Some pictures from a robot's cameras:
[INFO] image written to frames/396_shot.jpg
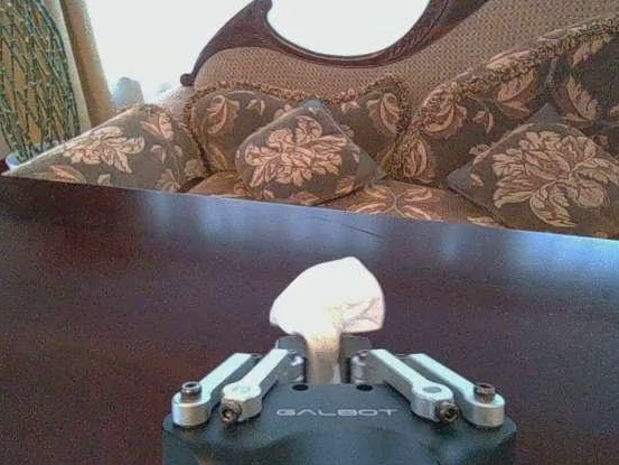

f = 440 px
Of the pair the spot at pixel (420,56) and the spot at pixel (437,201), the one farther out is the spot at pixel (420,56).
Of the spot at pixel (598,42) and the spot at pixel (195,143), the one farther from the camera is the spot at pixel (195,143).
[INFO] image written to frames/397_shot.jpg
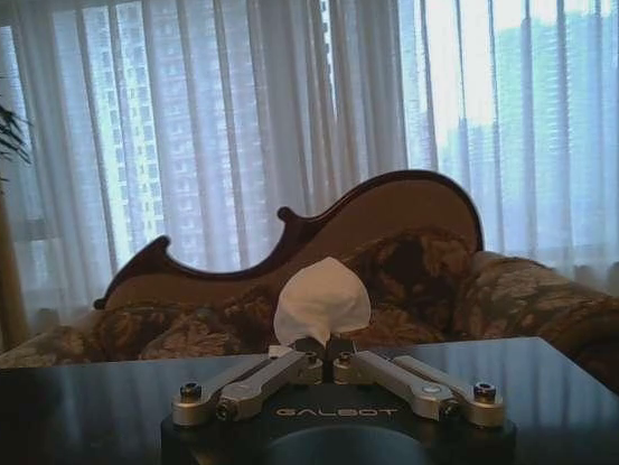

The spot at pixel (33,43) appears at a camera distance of 247 centimeters.
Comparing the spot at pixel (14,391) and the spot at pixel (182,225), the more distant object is the spot at pixel (182,225).
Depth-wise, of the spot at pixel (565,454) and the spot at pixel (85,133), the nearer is the spot at pixel (565,454).
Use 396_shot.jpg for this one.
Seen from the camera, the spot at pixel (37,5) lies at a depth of 158 centimeters.
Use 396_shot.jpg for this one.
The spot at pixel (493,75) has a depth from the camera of 122 centimeters.
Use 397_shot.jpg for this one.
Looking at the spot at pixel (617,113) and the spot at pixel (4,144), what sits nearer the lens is the spot at pixel (4,144).
